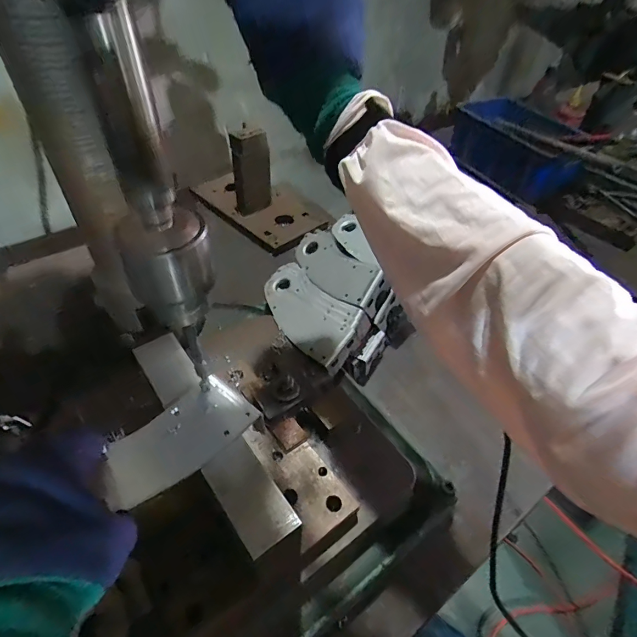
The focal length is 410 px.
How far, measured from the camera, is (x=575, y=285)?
21.2cm

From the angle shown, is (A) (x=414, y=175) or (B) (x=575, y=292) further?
(A) (x=414, y=175)

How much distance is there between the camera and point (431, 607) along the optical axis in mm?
406

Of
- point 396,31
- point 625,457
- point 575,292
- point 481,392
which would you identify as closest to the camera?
point 625,457

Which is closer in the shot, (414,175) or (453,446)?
(414,175)

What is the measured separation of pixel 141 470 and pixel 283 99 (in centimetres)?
29.5

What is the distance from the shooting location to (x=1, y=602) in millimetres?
211

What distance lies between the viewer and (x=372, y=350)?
0.572 metres

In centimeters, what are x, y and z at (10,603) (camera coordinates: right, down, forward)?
(-16.0, 14.8, 21.1)

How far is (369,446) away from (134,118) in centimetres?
38.2

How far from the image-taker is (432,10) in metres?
1.372

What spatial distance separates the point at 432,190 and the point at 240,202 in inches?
25.08

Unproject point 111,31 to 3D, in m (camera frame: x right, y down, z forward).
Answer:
(-0.081, -0.112, 0.158)

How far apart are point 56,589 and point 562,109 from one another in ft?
4.681

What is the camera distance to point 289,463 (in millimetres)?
406

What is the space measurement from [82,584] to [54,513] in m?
0.043

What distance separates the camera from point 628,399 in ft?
0.613

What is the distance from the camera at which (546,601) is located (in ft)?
3.381

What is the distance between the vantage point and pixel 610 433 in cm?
19.2

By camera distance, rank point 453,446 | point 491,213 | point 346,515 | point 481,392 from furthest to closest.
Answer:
point 453,446, point 346,515, point 481,392, point 491,213

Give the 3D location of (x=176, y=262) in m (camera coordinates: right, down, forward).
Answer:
(-0.082, -0.032, 0.234)

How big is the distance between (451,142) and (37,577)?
46.93 inches

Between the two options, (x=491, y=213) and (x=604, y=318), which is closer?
(x=604, y=318)
